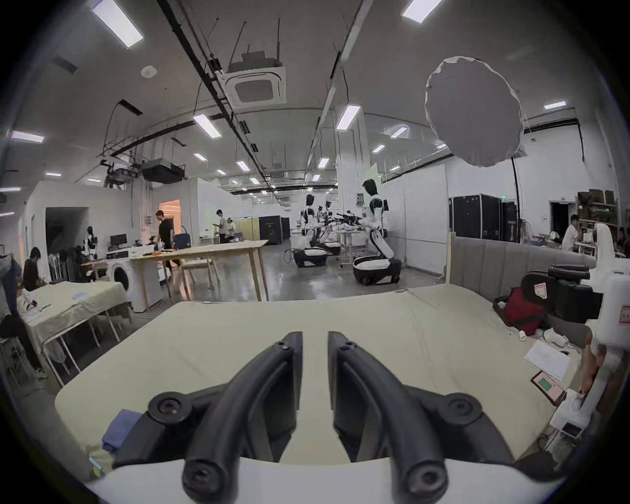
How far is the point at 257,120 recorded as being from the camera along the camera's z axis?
5.518m

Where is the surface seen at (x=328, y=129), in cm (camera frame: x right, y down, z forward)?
(49.0, -469.1, 608.4)

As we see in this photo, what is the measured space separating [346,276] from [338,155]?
4506mm

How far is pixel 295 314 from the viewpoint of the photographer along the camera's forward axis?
3.111ft

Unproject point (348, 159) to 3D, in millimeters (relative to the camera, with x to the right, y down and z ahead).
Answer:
(1091, -3088, 5645)

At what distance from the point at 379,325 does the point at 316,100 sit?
6.396 m

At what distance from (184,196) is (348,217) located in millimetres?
6520

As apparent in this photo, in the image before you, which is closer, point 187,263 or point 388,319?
point 388,319

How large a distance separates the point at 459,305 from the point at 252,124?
306.00 inches

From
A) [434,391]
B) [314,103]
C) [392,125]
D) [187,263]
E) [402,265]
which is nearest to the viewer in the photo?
[434,391]

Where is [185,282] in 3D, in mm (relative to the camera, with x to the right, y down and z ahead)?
(-2195, 500, 2638)

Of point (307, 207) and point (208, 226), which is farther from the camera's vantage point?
point (208, 226)

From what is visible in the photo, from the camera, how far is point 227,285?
303.3 centimetres

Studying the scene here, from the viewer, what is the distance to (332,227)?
5.039 metres

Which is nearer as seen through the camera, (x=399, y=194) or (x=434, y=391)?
(x=434, y=391)

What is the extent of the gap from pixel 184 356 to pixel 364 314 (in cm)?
84.4

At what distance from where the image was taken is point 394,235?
3.582 metres

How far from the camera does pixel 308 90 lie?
403.5 cm

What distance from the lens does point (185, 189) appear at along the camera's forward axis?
568.6 cm

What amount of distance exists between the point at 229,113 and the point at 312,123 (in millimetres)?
3639

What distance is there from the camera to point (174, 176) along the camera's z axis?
515.2cm

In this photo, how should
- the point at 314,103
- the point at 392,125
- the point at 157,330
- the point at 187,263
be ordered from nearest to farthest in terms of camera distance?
the point at 157,330 < the point at 187,263 < the point at 314,103 < the point at 392,125

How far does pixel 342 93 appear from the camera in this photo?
4.283 metres
